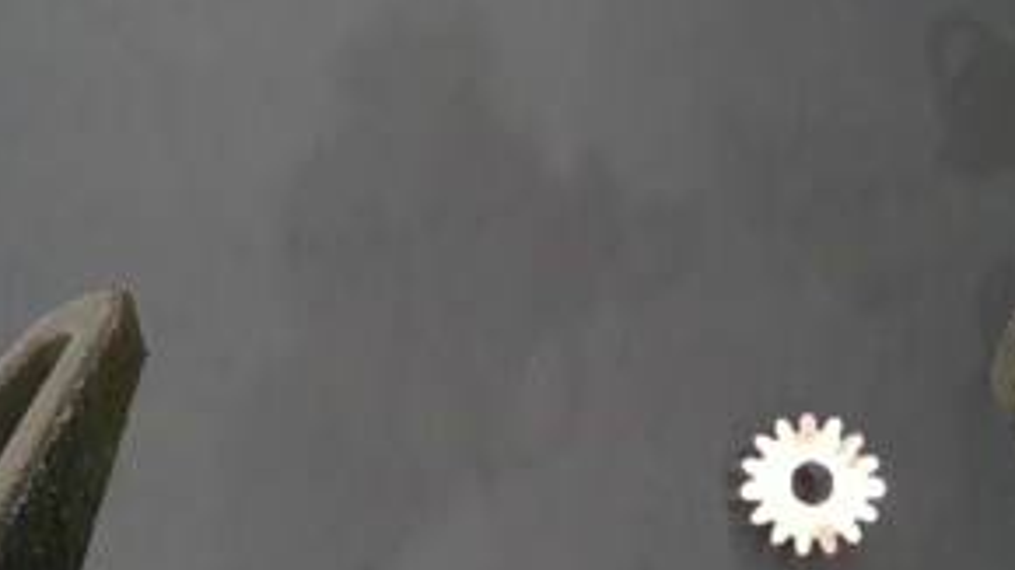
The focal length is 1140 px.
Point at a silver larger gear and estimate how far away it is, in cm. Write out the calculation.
Location: (813, 487)
Endpoints: (780, 420), (839, 539)
Span in the image = √((839 - 780)² + (539 - 420)²) = 133 px
Physical span ≈ 4.9 cm
Depth = focal length · physical span / span in the image = 1140 · 4.9 / 133 = 42.0 cm
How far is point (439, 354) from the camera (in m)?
0.450
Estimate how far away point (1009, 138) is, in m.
0.462
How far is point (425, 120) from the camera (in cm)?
46.8
